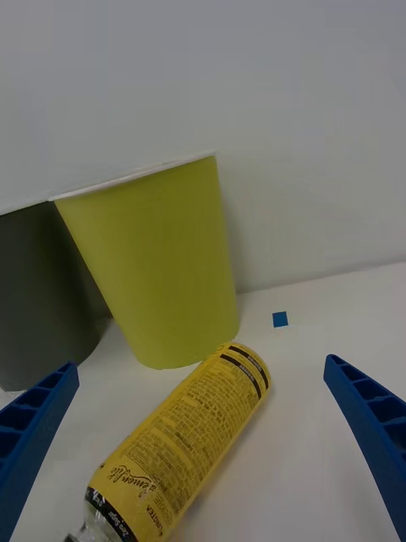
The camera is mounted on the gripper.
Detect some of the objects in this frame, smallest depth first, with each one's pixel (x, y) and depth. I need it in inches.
yellow bottle: [140, 493], 7.9 in
yellow-green cup: [153, 241], 13.3 in
dark gray cup: [49, 301], 17.0 in
blue square sticker: [280, 319], 17.6 in

